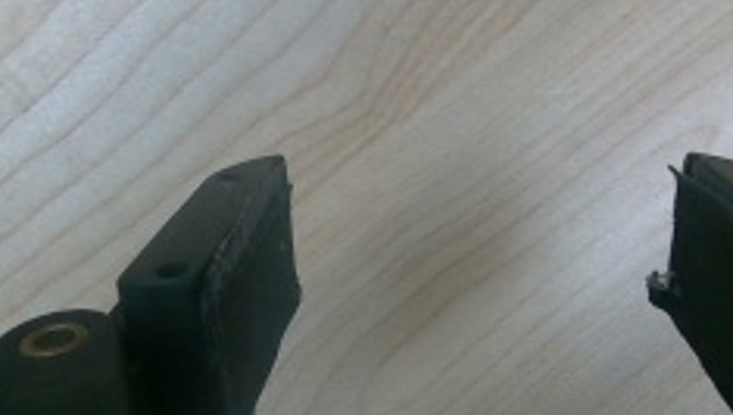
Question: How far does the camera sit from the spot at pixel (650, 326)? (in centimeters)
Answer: 15.3

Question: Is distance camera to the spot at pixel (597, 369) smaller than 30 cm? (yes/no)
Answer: Yes.

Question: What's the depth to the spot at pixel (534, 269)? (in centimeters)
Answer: 15.4

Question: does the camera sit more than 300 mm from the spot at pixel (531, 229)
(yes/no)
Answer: No.

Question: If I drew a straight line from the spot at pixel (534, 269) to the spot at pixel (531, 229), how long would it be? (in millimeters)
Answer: 9

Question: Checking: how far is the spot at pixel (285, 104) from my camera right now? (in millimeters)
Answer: 155

